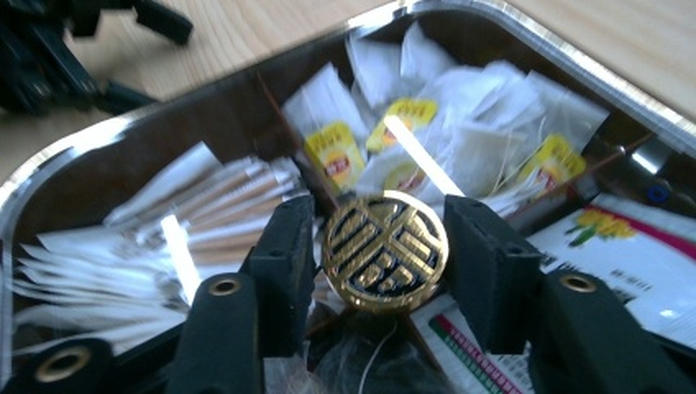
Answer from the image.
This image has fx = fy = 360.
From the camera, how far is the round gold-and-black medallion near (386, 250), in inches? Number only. 3.5
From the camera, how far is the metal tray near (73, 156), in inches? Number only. 6.3
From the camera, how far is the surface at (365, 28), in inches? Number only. 7.3
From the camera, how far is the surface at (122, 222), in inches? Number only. 6.9
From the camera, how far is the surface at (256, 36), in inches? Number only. 11.5
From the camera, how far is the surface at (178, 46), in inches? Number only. 11.7
